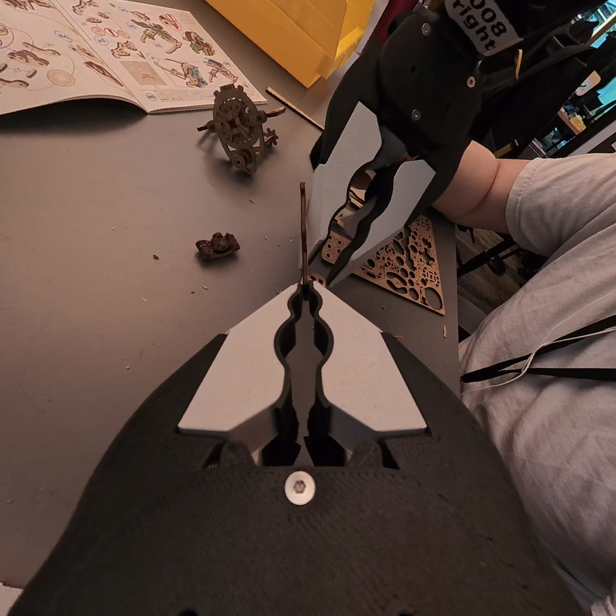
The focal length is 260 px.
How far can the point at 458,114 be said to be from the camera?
0.535ft

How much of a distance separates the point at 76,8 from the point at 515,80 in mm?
1385

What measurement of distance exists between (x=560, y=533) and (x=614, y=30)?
20.490 ft

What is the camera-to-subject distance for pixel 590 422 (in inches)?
9.18

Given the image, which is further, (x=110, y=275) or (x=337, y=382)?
(x=110, y=275)

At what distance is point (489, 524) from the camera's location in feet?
0.158

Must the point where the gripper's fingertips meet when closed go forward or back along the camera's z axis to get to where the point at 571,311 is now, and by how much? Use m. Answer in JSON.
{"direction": "forward", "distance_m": 0.133}

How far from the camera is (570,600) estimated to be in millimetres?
41

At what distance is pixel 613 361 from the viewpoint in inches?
9.51

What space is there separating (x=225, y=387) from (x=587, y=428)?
33.0 centimetres

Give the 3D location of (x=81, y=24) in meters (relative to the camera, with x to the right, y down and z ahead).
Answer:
(-0.199, -0.250, 0.228)

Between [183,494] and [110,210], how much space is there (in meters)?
0.202

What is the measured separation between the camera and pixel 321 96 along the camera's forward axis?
0.397 m

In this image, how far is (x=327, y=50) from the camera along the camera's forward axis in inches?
13.27

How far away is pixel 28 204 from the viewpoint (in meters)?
0.158

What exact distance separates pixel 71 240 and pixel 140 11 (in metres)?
0.294

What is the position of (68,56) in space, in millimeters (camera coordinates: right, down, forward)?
(-178, -187, 192)

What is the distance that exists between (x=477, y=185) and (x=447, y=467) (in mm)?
429

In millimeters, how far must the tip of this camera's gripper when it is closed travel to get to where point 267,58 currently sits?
401

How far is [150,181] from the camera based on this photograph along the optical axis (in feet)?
0.670

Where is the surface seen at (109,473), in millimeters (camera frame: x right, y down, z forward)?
(-43, 36, 56)

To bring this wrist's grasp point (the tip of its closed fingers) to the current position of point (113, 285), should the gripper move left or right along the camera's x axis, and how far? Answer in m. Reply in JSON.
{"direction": "left", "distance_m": 0.122}

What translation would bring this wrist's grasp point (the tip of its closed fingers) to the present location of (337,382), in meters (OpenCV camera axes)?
(0.009, 0.036, -0.076)

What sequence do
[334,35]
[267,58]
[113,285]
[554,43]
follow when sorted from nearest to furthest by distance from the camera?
1. [113,285]
2. [334,35]
3. [267,58]
4. [554,43]

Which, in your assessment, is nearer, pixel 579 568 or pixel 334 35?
pixel 579 568

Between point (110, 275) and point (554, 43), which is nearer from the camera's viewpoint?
point (110, 275)

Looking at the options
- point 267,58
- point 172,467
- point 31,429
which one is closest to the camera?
point 172,467
